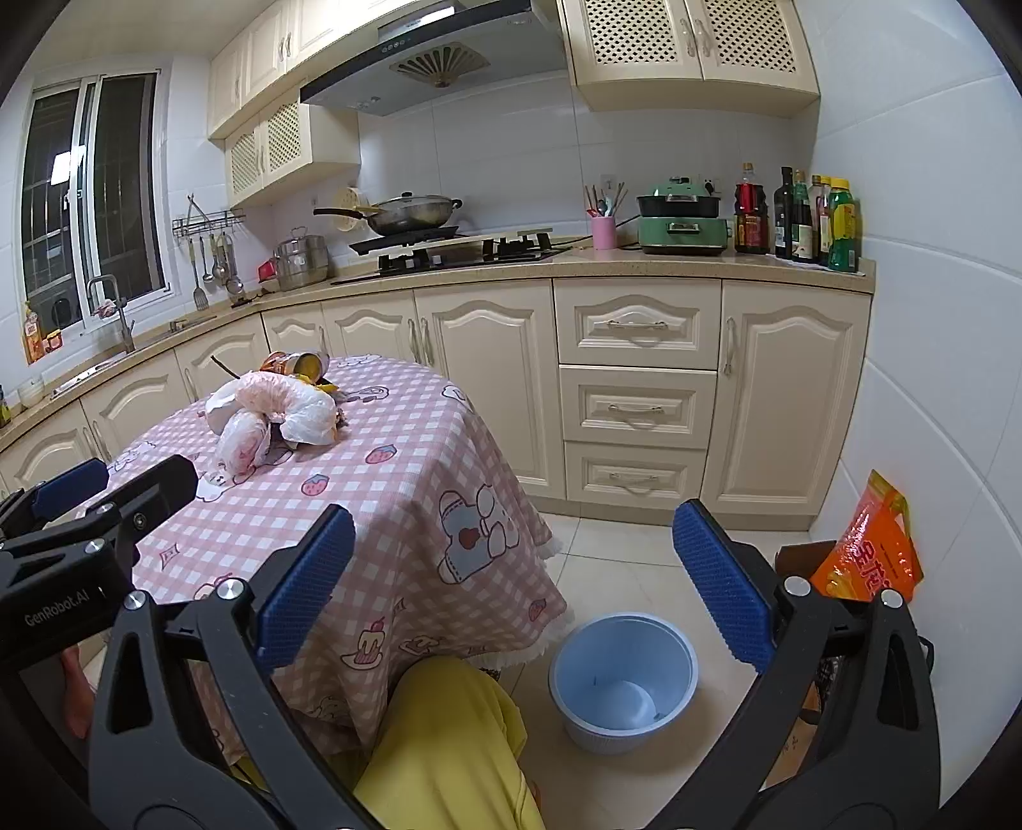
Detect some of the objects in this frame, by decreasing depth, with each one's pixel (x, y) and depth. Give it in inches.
steel pot: [301, 260]; 62.1 in
steel pot: [408, 212]; 48.2 in
gas stove: [534, 245]; 47.8 in
pink utensil holder: [603, 229]; 46.7 in
green electric cooker: [679, 217]; 33.2 in
glass sauce bottle: [784, 205]; 31.3 in
blue plastic bucket: [617, 680]; 26.2 in
tin can: [313, 366]; 17.2 in
white plastic bag: [222, 405]; 14.8 in
white plastic bag: [306, 414]; 13.6 in
white plastic bag: [243, 444]; 12.2 in

